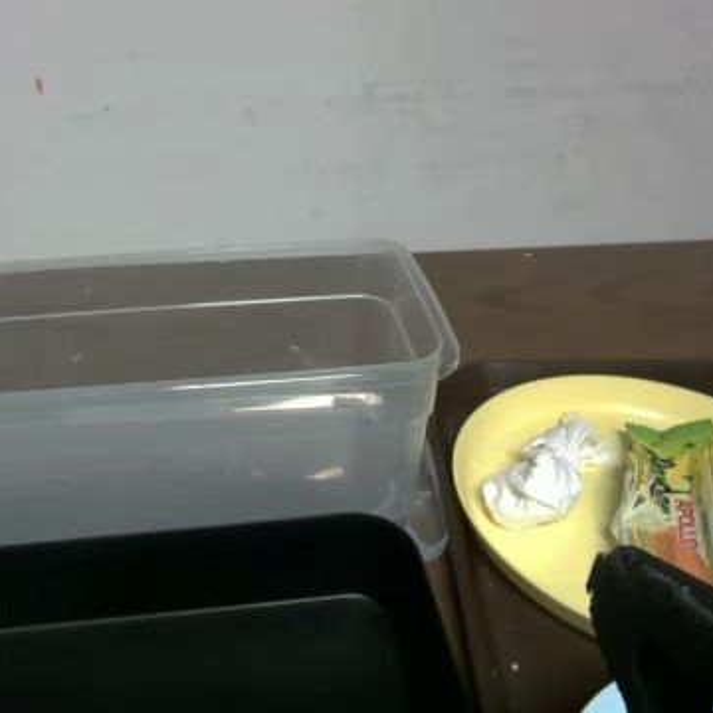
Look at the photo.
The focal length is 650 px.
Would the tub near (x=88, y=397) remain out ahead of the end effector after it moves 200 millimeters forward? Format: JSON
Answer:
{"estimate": false}
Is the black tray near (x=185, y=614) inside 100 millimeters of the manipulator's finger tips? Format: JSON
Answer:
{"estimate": false}
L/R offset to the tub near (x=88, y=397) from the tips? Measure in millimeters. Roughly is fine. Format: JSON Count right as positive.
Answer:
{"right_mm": -79}
